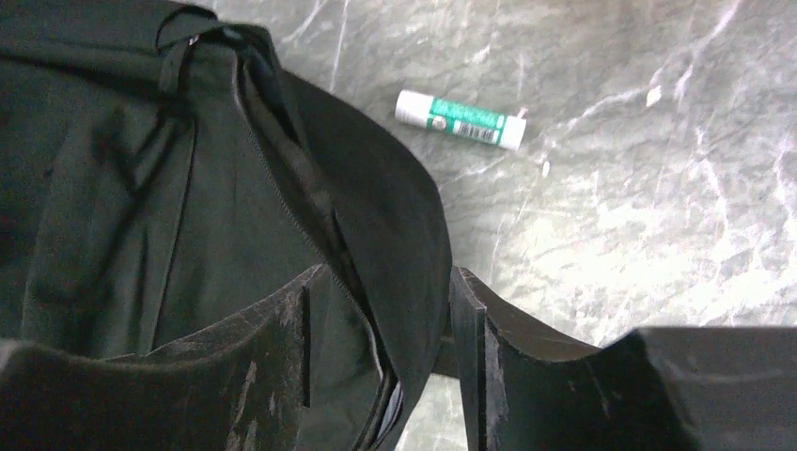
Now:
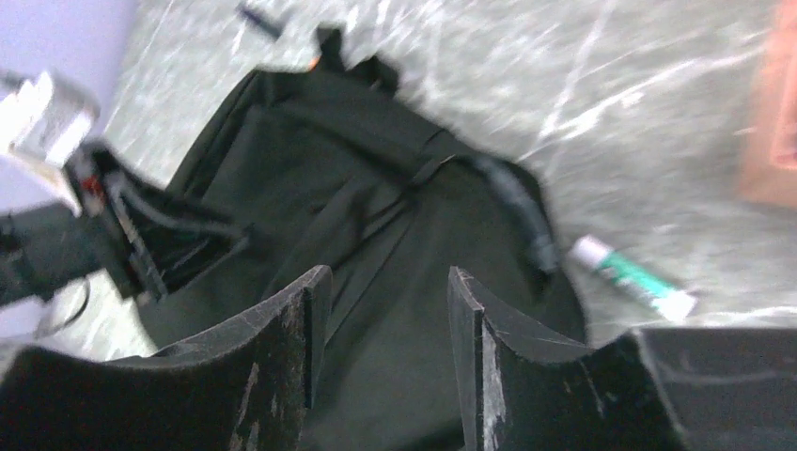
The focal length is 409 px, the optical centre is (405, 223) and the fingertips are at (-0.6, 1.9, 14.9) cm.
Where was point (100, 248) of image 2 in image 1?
out of view
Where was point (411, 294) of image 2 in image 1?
[220, 229]
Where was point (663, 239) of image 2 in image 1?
[481, 68]
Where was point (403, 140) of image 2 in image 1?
[126, 36]
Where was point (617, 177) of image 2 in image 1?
[415, 13]
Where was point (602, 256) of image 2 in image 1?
[429, 109]
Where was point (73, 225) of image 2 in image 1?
out of view
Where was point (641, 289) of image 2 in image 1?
[477, 128]
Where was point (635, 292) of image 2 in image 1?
[473, 133]
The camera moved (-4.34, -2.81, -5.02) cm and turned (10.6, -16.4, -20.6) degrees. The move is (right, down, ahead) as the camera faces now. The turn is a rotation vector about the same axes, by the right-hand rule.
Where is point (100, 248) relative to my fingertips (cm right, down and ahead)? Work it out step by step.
Same point in image 1: out of view, so can't triangulate
Estimated depth ~ 26.1 cm
Right of the camera ~ -19.8 cm
Down from the camera ~ 1.6 cm
Offset = (right, down, depth) - fingertips = (-19.8, 1.6, 26.1) - (-0.6, 1.9, 14.9) = (-19.2, -0.3, 11.2) cm
Would the fingertips close on that exact spot? no
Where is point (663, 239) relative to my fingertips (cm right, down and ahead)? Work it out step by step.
Same point in image 1: (481, 68)
Lens distortion: small
With the camera's turn undone = (481, 68) rotated by (-10.6, 16.4, 20.6) degrees = (645, 196)
Disparity in y = 196 - 239 = -43 px
Pixels from centre = 196 - 223 = -27 px
Depth = (focal length * move down - pixels from centre * move ahead) / disparity = (409 * (-2.81) - (-27) * (-5.02)) / (-43) = (-1149.29 - 135.54) / (-43) = -1284.83 / (-43) = 29.9 cm
Right of the camera ~ 19.0 cm
Down from the camera ~ 1.2 cm
Offset = (right, down, depth) - fingertips = (19.0, 1.2, 29.9) - (-0.6, 1.9, 14.9) = (19.6, -0.7, 15.0) cm
Would the fingertips close on that exact spot? no
